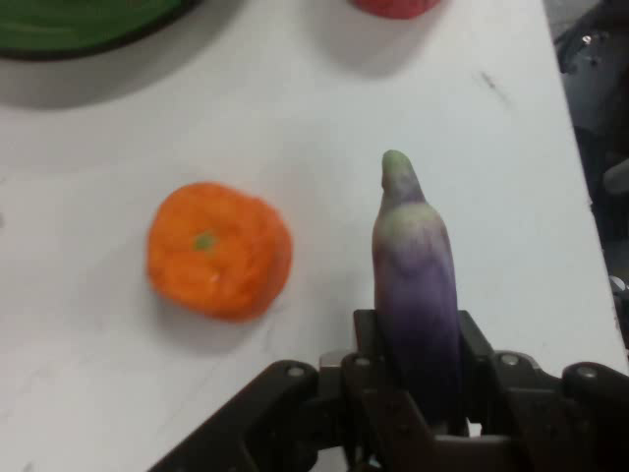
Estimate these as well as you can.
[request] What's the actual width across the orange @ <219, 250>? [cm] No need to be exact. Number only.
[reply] 6
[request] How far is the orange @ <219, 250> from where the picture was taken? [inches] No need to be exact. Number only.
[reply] 9
